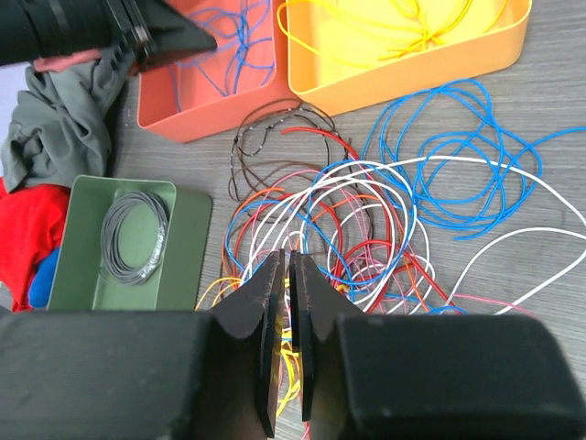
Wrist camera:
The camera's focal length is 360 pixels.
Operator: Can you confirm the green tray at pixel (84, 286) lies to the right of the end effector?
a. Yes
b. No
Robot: b. No
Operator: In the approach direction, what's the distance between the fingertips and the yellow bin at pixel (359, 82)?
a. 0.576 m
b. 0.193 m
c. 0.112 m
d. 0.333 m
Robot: b. 0.193 m
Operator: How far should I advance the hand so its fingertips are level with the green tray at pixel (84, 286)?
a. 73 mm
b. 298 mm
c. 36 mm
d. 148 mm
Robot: d. 148 mm
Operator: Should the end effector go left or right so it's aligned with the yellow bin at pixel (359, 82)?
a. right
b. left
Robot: a. right
